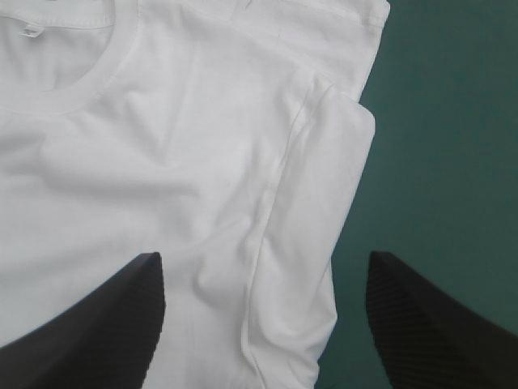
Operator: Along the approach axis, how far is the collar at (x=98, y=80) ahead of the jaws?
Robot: About 23.1 cm.
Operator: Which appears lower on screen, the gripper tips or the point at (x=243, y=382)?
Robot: The point at (x=243, y=382).
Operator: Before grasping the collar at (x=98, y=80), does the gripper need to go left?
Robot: Yes.
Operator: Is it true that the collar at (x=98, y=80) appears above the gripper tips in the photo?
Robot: Yes.
